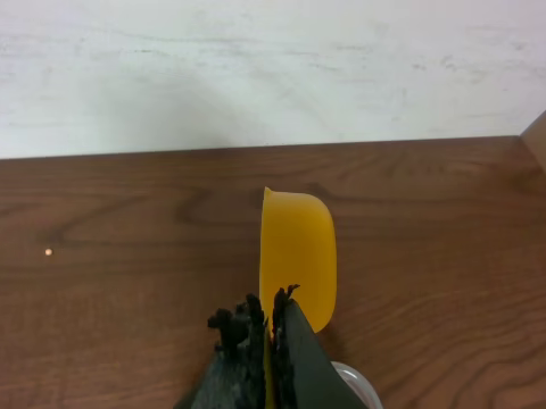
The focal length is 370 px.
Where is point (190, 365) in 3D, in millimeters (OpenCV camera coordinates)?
(-76, 148, 335)

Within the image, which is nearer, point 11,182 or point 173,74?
point 173,74

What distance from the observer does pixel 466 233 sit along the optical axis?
49.0 centimetres

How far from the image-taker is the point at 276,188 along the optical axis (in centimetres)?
46.5

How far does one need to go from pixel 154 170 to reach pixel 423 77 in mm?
350

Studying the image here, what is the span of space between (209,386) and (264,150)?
1.461 feet

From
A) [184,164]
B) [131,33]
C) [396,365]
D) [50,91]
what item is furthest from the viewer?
[184,164]

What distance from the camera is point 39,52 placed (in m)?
0.316

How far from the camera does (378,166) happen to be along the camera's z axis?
1.718ft

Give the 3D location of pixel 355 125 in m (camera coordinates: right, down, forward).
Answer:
(0.112, -0.108, 0.509)

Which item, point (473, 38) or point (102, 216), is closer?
point (102, 216)

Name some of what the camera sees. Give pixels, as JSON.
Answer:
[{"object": "yellow scoop", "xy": [297, 256]}]

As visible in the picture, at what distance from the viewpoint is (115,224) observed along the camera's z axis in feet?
1.293

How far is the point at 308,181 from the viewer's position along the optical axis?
0.483 metres

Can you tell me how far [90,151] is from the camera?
16.98 inches

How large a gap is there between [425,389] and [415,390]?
12mm

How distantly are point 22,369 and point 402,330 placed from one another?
0.363 meters

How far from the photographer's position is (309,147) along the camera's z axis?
1.691 feet
